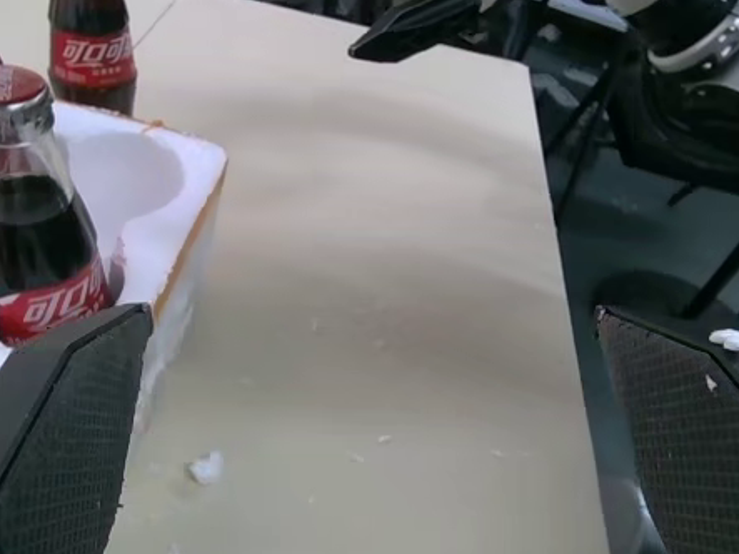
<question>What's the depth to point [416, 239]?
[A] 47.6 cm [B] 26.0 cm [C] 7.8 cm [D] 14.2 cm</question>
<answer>A</answer>
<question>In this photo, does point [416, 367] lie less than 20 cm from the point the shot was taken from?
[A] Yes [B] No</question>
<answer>B</answer>
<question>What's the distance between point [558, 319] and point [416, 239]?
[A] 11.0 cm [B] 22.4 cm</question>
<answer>A</answer>
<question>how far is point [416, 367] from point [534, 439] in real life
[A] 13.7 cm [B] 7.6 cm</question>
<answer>B</answer>
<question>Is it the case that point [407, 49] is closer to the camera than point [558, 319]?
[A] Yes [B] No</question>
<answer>A</answer>
